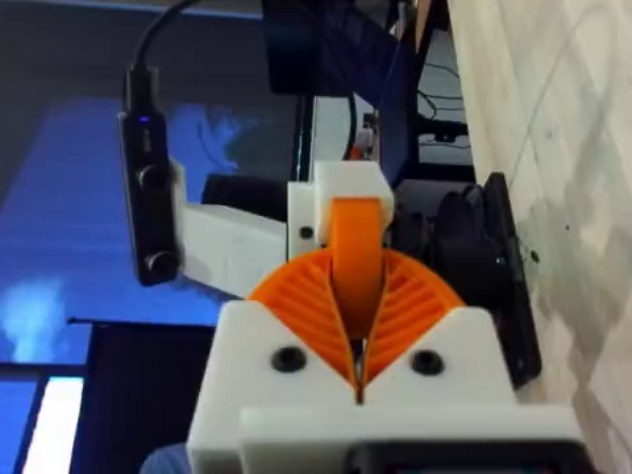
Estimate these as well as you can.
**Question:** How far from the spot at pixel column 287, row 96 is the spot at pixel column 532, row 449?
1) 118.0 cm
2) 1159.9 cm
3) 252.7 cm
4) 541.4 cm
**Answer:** 3

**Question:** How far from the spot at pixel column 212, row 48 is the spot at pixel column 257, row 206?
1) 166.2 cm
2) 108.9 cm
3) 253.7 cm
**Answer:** 3

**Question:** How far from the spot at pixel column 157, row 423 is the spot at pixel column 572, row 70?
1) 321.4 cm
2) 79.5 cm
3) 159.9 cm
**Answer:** 3

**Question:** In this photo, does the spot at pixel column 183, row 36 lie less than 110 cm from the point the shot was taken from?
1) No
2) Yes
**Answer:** 1

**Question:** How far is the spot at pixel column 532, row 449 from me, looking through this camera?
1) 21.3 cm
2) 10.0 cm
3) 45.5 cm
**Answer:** 2

